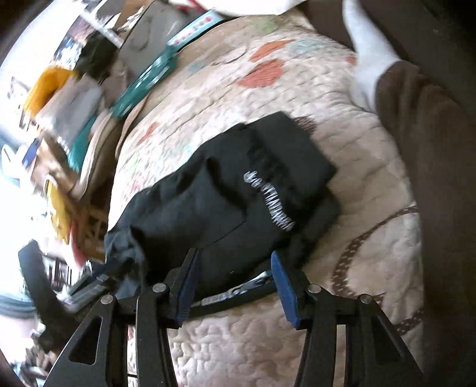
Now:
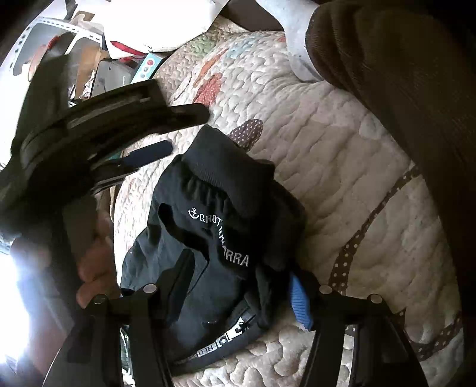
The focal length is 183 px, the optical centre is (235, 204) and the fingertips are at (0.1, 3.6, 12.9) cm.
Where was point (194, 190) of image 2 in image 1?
[259, 159]
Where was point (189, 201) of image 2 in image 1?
[250, 166]
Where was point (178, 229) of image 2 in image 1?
[223, 185]
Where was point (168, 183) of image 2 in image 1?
[229, 143]
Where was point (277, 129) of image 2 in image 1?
[327, 136]
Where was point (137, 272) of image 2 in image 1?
[145, 214]
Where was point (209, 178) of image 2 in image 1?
[280, 155]
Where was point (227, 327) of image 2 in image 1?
[244, 280]
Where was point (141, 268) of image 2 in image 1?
[152, 210]
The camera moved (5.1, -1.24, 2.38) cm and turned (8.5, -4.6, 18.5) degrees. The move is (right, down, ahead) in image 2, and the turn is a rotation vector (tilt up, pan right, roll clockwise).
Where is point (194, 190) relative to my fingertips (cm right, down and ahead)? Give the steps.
Same point in image 1: (259, 159)
Lens distortion: small
Without the rotation = (259, 159) rotated by (-8.5, 4.6, -18.5) degrees = (262, 179)
Disparity in x = 262 - 194 = 68 px
Pixels from centre = 262 - 235 = 27 px
Depth = (focal length · move right - pixels from centre · move ahead) / disparity = (183 · 5.1 - 27 · 2.38) / 68 = (933.3 - 64.26) / 68 = 869.04 / 68 = 12.8 cm
Right of the camera = (x - centre x) · depth / focal length = (194 - 235) · 12.8 / 183 = -2.9 cm
Down from the camera = (y - centre y) · depth / focal length = (190 - 204) · 12.8 / 183 = -1.0 cm
From the fingertips = (right, down, depth) - fingertips = (-2.9, -1.0, 12.8) - (0.1, 3.6, 12.9) = (-3.0, -4.6, -0.1) cm
Between the fingers? no
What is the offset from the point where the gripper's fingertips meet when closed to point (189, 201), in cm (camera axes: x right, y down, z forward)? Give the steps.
Same point in image 1: (250, 166)
Lens distortion: small
Without the rotation = (250, 166) rotated by (-8.5, 4.6, -18.5) degrees = (256, 188)
Disparity in x = 256 - 189 = 67 px
Pixels from centre = 256 - 235 = 21 px
Depth = (focal length · move right - pixels from centre · move ahead) / disparity = (183 · 5.1 - 21 · 2.38) / 67 = (933.3 - 49.98) / 67 = 883.32 / 67 = 13.2 cm
Right of the camera = (x - centre x) · depth / focal length = (189 - 235) · 13.2 / 183 = -3.3 cm
Down from the camera = (y - centre y) · depth / focal length = (201 - 204) · 13.2 / 183 = -0.2 cm
From the fingertips = (right, down, depth) - fingertips = (-3.3, -0.2, 13.2) - (0.1, 3.6, 12.9) = (-3.4, -3.8, 0.3) cm
Between the fingers? no
